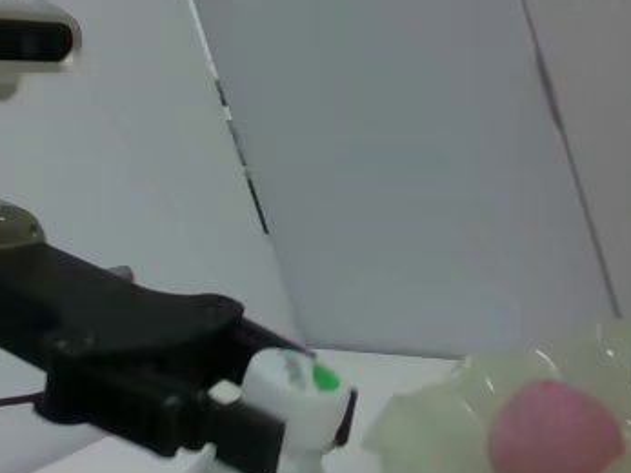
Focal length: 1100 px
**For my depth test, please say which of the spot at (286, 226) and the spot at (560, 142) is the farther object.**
spot at (286, 226)

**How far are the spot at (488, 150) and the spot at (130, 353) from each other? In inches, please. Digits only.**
16

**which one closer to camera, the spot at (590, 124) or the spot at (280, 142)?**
spot at (590, 124)

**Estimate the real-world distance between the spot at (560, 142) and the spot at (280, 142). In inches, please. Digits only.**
13

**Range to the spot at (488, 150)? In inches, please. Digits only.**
30

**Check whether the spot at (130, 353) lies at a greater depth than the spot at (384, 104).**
nope

